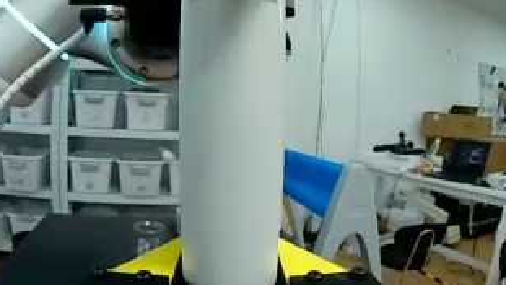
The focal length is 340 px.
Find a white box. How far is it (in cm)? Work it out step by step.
Pixel: (147, 106)
Endpoints: (126, 109), (166, 109)
Size in the image = 166 - 126 = 40 px
Physical size ≈ 25.8 cm
Distance = focal length × physical size / size in the image = 340 × 25.8 / 40 = 219.3 cm
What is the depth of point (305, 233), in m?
2.892
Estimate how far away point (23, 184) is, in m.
1.871
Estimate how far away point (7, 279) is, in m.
0.485
